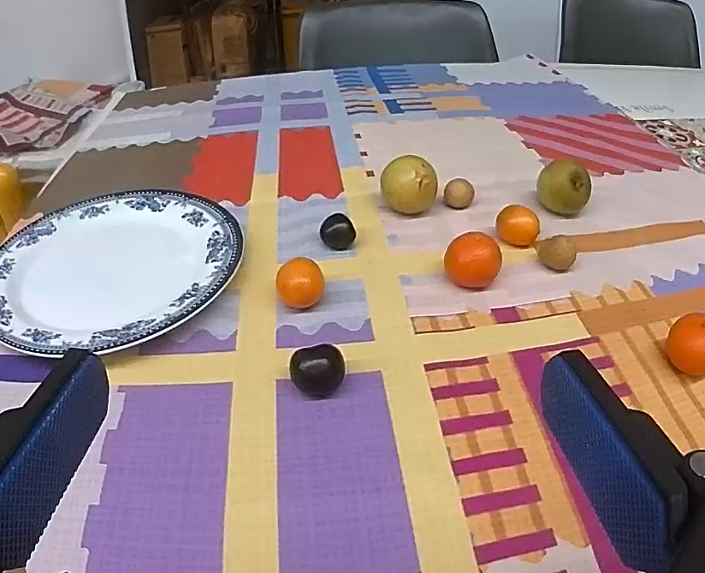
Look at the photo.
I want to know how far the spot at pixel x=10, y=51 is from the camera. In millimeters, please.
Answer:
Around 1428 millimeters
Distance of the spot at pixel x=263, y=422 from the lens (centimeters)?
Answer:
Around 27.4 centimeters
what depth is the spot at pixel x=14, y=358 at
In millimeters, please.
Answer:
Around 299 millimeters
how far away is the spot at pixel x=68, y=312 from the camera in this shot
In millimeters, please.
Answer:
Around 332 millimeters
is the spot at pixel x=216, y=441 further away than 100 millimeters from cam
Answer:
Yes
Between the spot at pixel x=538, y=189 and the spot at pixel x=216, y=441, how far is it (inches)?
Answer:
Around 12.8 inches
